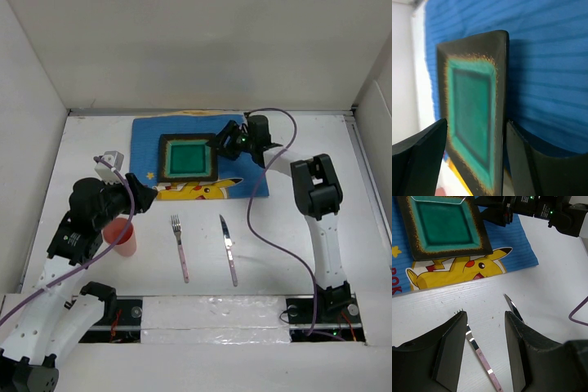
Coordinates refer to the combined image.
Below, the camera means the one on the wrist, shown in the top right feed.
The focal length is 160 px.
Q: how far ahead of the gripper tips is the plate @ (472, 94) along its axis
Reply in plain English.
A: 5.0 cm from the fingertips.
Q: Need the left-right offset of the plate @ (472, 94) wrt the fingertips. Reply in plain English.
A: Approximately 0.5 cm left.
